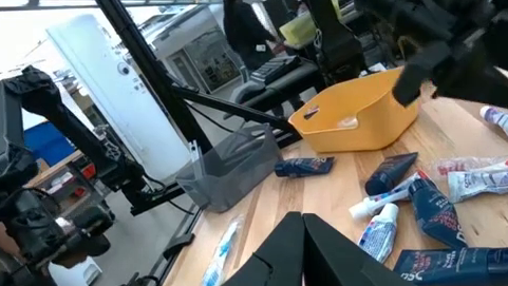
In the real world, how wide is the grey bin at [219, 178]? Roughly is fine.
0.20 meters
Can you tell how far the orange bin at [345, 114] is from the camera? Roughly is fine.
0.70 meters
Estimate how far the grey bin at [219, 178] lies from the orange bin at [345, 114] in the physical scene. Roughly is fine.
0.29 meters
